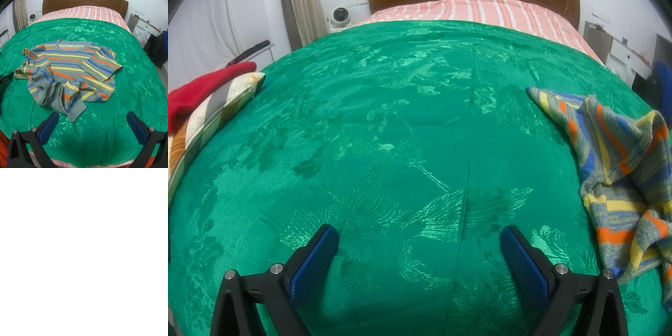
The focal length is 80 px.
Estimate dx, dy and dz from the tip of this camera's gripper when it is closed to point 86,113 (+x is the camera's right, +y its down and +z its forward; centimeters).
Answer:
(-0.8, 2.9, 6.2)

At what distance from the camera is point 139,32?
970 millimetres

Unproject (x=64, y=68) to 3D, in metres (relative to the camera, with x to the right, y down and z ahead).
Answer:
(-0.064, -0.052, 0.260)

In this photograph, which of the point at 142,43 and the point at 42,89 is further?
the point at 142,43

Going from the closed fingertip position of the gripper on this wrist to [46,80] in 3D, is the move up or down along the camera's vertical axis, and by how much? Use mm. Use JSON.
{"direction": "up", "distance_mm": 54}

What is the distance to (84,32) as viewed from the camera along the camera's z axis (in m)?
0.46

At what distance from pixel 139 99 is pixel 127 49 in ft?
0.98

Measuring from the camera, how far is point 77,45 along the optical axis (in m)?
0.34

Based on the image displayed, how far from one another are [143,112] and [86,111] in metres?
0.19

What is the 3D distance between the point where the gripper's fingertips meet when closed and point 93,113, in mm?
70

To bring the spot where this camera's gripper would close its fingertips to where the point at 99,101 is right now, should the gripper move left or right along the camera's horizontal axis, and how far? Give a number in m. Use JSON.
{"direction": "right", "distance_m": 0.029}

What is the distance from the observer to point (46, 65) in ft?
0.86

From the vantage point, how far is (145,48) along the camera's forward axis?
3.999 ft

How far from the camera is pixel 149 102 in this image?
21.1 cm

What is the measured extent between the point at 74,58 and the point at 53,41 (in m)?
0.21

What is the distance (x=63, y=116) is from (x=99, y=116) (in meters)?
0.09

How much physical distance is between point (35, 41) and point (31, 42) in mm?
43

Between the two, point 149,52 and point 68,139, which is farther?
point 149,52

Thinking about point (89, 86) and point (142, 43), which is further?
point (142, 43)

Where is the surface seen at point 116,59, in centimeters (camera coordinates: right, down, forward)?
(14.1, -11.2, 31.9)

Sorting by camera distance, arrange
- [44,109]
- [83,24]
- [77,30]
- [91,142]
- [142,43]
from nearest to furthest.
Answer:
1. [91,142]
2. [44,109]
3. [77,30]
4. [83,24]
5. [142,43]

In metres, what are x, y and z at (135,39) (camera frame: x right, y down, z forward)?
(0.539, -0.497, 0.621)

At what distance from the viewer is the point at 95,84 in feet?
0.69

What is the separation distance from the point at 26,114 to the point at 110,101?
24.5 centimetres

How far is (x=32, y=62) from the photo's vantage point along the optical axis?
9.37 inches

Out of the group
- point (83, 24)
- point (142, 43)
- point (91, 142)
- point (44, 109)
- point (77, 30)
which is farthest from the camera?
point (142, 43)

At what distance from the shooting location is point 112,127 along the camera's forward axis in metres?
0.17
